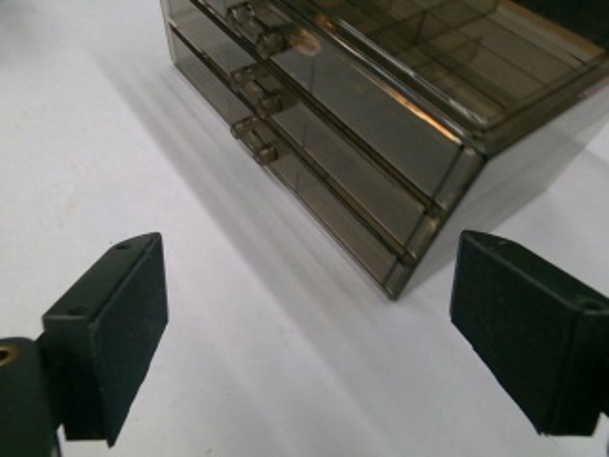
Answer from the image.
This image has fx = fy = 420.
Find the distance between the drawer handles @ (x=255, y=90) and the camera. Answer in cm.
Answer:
21
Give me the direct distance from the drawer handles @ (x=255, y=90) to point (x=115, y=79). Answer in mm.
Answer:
142
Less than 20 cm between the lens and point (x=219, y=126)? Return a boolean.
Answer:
false
